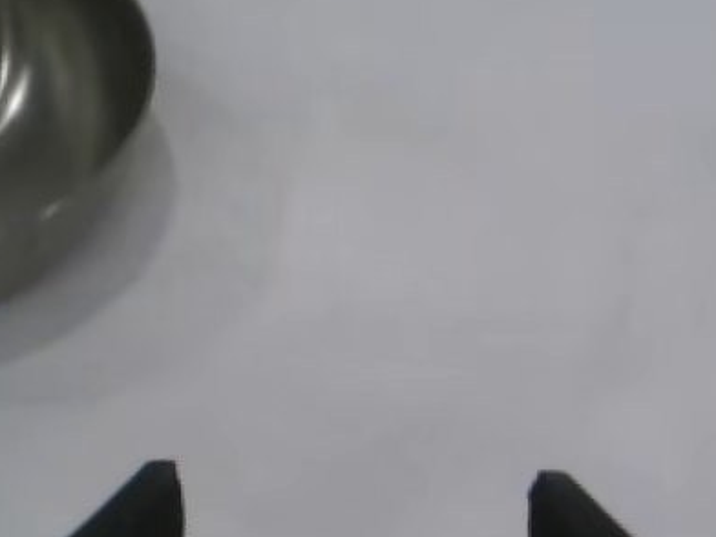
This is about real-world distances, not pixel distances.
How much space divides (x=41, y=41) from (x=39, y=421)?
194 millimetres

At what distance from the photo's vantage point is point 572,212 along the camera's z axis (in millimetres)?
470

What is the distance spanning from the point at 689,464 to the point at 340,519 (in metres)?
0.150

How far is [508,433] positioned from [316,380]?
0.085m

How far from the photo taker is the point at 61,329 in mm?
406

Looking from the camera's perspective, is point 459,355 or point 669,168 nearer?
point 459,355

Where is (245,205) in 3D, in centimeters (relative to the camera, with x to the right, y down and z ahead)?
(-5.4, -3.1, 45.4)

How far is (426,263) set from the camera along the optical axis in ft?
1.454

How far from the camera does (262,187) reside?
0.462 meters

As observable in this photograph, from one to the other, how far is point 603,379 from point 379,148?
6.45 inches

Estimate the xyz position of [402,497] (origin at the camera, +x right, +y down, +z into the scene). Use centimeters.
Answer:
(1.8, 9.2, 37.4)

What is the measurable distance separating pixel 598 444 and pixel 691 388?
0.180ft

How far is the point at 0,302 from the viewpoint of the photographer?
0.412m

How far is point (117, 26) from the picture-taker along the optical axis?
1.421 ft

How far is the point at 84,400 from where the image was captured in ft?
1.270

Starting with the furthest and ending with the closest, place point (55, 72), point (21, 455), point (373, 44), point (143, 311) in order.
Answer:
point (373, 44)
point (55, 72)
point (143, 311)
point (21, 455)

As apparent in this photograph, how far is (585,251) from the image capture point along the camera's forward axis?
456 millimetres

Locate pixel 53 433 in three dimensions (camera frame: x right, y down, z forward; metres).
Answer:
(-0.122, 0.067, 0.378)

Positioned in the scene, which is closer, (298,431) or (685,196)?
(298,431)

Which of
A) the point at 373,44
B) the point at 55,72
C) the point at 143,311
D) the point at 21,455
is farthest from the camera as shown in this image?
the point at 373,44

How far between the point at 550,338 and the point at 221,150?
0.615 ft

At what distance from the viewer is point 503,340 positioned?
1.383 ft
